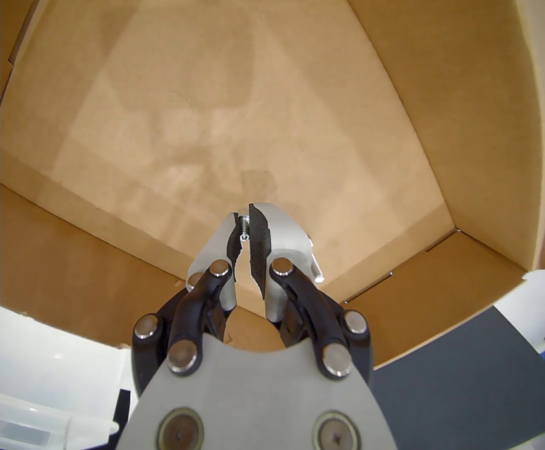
The spot at x=455, y=382 and the spot at x=342, y=66: which is further from the camera?
Answer:
the spot at x=455, y=382
Looking at this photo, what's the depth of the spot at x=370, y=64? Roughly is fine.
Answer:
~104 mm
Depth ordering question: the spot at x=170, y=269 in front of the spot at x=101, y=220 relative to the camera? Return a boolean.
Answer:
false
Which is nearest the camera out of the spot at x=420, y=96 and the spot at x=134, y=289?
Answer:
the spot at x=420, y=96
How far does the spot at x=455, y=382 sit from the spot at x=370, y=64? Roughly is fine.
Answer:
~782 mm
